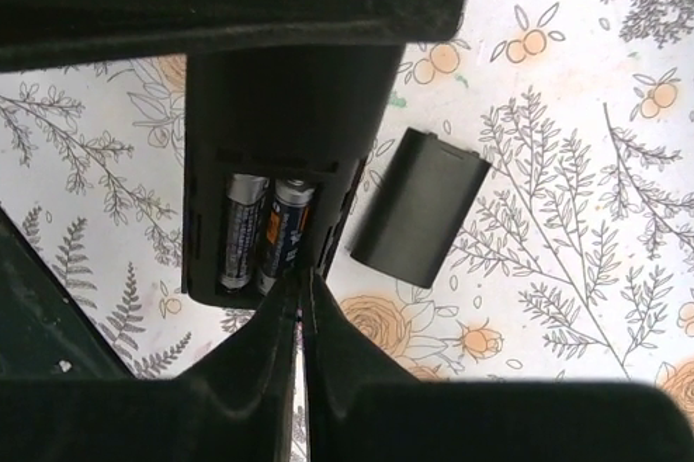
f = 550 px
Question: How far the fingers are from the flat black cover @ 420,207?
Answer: 10.2 centimeters

